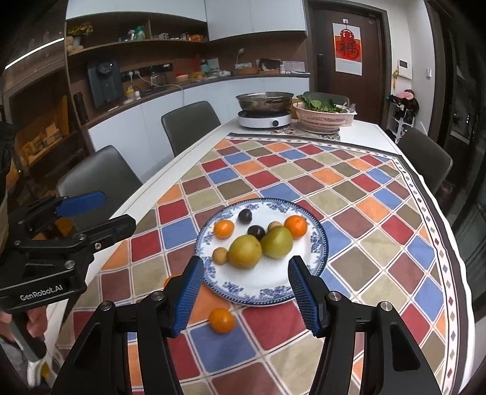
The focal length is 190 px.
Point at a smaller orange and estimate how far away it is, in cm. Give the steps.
Position in the image: (296, 224)
Edge pixels: (289, 216), (303, 234)
Apparent size = √((303 − 289)² + (234 − 216)²) = 23 px
True size ≈ 3.8 cm
Depth = focal length × true size ÷ apparent size = 190 × 3.8 ÷ 23 = 31.4 cm
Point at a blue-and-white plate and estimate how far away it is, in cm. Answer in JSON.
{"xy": [264, 284], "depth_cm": 24.7}
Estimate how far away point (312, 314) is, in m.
0.070
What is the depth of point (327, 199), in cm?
37.7
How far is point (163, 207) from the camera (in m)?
0.412
